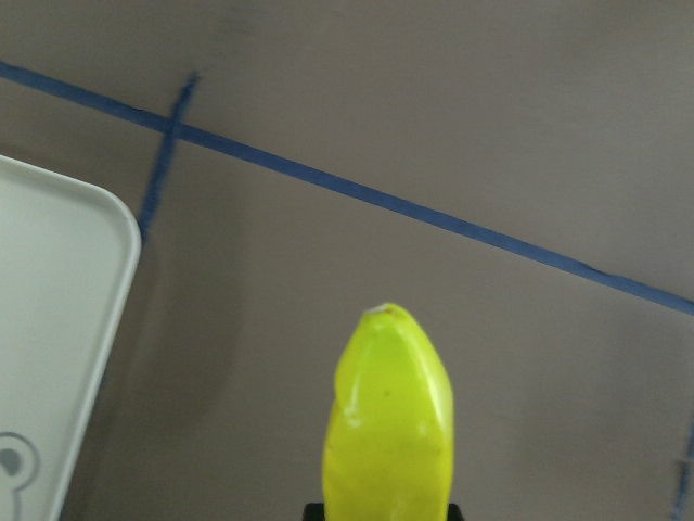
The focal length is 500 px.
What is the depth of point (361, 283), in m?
0.332
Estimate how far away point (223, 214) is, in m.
0.322
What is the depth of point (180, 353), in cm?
31.5
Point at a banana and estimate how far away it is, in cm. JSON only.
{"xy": [388, 440], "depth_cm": 14.4}
